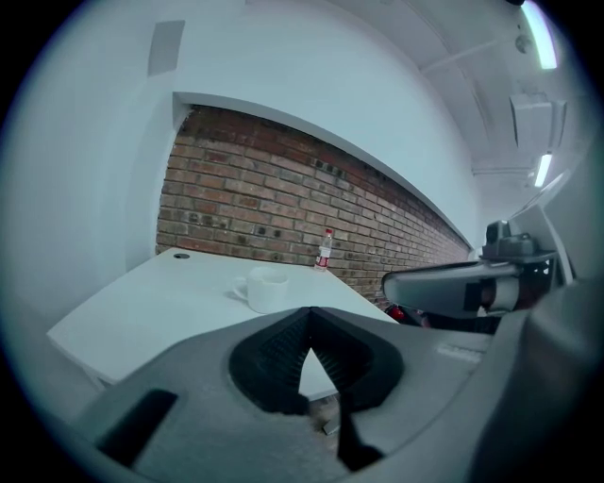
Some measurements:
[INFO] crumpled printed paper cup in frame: 0
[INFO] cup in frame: 1
